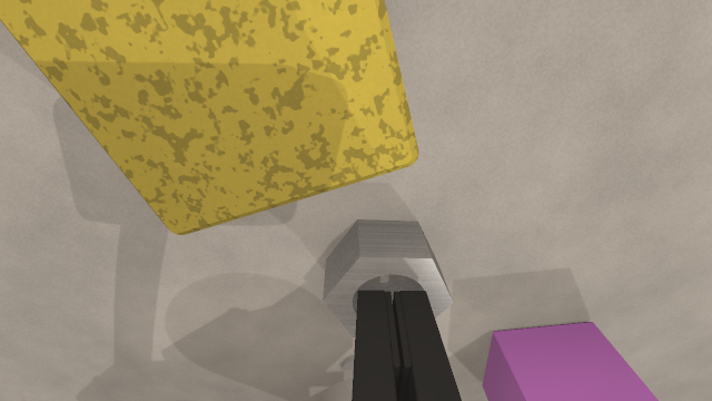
What planar move lines the claw up with the nut at x=378, y=257, no forward motion? In centimetres, please. A rough figure will do. Digits only. Use signs: + is right and up.
(0, 2)

Still short of point x=438, y=116 after the jaws advance 4 cm straight ahead?
no

Which way should I jog the tool to line it up with point x=36, y=196, left or right?
left

